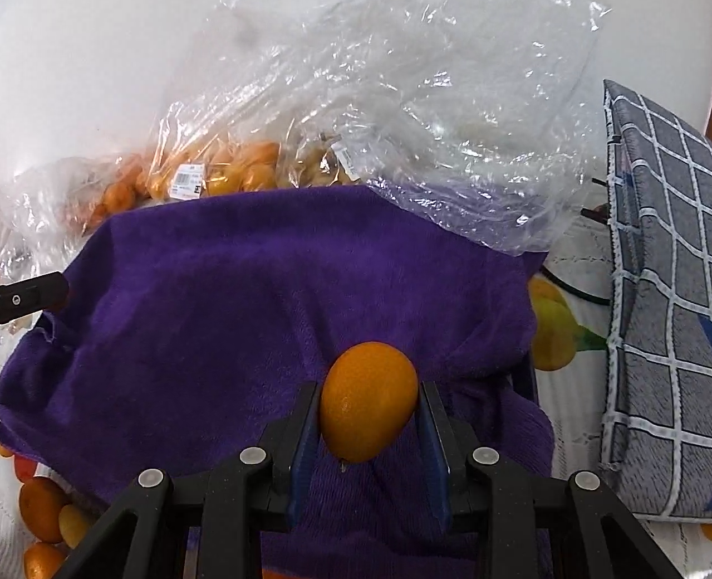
Which object lies further away from the lens, the oval orange kumquat at (x=368, y=398) or the purple towel at (x=250, y=281)?
purple towel
Distance, the surface at (x=263, y=490) to the oval orange kumquat at (x=368, y=398)? [centimetres] Digits only.
4.4
I need the depth offset of the surface at (x=293, y=327) relative to the surface at (x=263, y=490), please. [centimetres] Digits only.
11.8
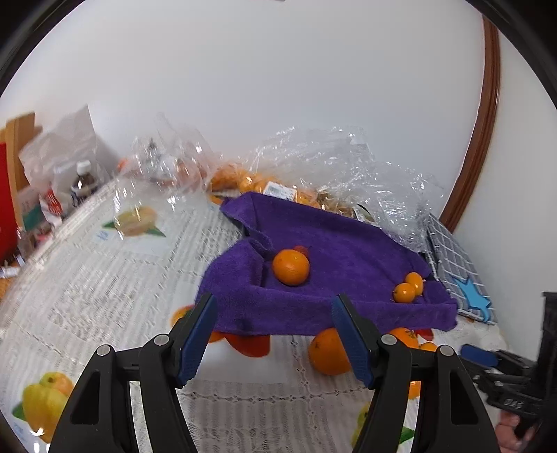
Which object lies further away from the lens, the orange at (x=327, y=352) or the surface at (x=155, y=114)?
surface at (x=155, y=114)
Distance, the orange at (x=327, y=352) to the surface at (x=107, y=145)? [centimetres] Digits only.
62.5
